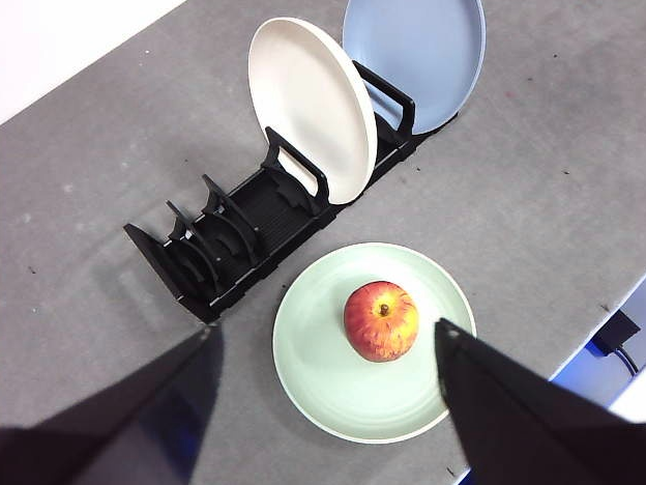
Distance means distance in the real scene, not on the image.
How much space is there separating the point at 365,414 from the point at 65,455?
41.0 cm

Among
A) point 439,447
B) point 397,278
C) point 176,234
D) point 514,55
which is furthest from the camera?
point 514,55

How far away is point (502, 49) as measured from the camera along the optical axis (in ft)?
2.08

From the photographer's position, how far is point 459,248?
0.52m

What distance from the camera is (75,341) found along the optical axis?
542mm

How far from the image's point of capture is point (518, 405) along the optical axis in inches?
3.38

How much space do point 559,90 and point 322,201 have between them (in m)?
0.33

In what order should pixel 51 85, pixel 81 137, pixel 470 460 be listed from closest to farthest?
pixel 470 460 < pixel 81 137 < pixel 51 85

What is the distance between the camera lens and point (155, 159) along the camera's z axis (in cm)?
65.1

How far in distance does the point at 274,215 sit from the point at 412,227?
0.17 meters

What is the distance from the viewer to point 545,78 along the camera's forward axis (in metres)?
0.60

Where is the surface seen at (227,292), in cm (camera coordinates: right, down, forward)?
(-10.5, 5.5, 51.6)

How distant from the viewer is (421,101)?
0.55 meters

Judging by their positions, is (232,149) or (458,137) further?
(232,149)

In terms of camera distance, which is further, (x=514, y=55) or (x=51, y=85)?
(x=51, y=85)

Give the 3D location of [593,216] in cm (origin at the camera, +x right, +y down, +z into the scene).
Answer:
(29.1, -2.8, 50.4)

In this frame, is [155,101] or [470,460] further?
[155,101]

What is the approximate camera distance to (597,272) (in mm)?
477

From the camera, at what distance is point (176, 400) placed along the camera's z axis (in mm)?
99

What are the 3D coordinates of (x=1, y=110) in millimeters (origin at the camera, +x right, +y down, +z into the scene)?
(-490, -202, 724)

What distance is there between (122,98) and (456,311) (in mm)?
574

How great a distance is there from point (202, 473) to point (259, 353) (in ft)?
0.40

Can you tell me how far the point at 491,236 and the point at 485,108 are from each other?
18.4cm
